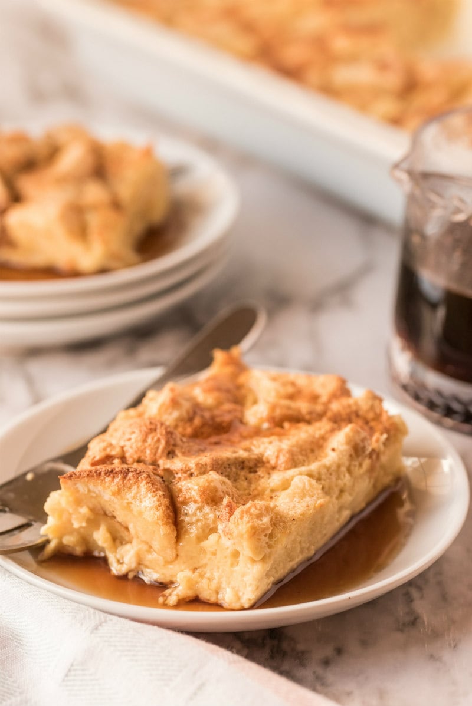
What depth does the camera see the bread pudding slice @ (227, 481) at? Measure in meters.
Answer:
Around 0.389 meters
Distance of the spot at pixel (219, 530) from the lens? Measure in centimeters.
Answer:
Around 37.6 centimeters
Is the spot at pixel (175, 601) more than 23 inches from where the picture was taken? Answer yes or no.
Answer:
No
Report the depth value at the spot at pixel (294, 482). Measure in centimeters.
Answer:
Around 39.1 centimeters
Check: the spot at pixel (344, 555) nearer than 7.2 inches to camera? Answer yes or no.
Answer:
No
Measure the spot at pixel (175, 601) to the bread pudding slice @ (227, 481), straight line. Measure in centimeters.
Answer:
Around 3.6 centimeters
